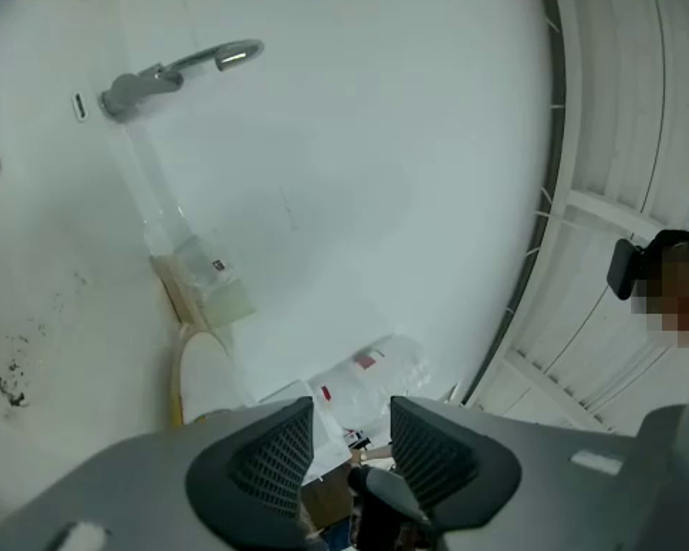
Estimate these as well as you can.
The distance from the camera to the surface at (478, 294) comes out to 115.9 cm.
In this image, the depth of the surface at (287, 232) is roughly 51.0 cm.
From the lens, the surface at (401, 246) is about 70.7 cm away.
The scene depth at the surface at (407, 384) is 73.2 cm.
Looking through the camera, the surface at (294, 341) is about 66.8 cm away.
